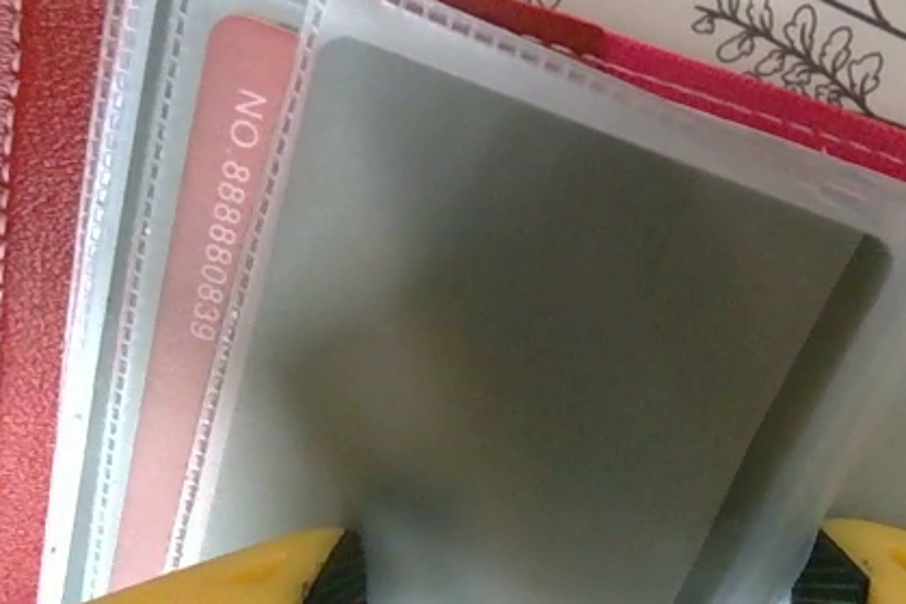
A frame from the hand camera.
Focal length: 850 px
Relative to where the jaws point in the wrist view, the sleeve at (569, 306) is 32 mm up.
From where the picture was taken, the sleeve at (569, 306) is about 79 mm away.
